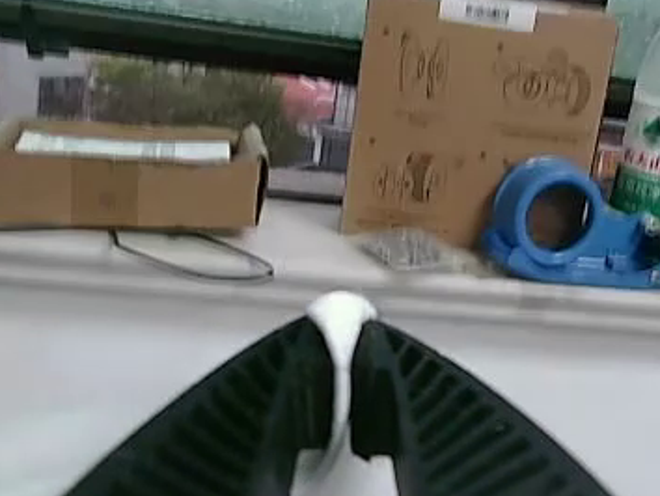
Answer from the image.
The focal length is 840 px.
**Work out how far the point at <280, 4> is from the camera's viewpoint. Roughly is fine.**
The camera is 79 centimeters from the point at <280, 4>.

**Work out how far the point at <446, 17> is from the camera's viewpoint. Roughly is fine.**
The camera is 54 centimeters from the point at <446, 17>.

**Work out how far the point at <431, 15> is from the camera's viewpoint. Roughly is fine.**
The camera is 54 centimeters from the point at <431, 15>.

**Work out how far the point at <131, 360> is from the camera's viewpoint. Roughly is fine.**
The camera is 57 centimeters from the point at <131, 360>.

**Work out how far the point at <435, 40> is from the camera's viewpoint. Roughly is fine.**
The camera is 54 centimeters from the point at <435, 40>.

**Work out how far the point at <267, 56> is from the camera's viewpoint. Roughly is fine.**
The camera is 75 centimeters from the point at <267, 56>.

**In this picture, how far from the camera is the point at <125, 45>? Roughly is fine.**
That's 74 centimeters.

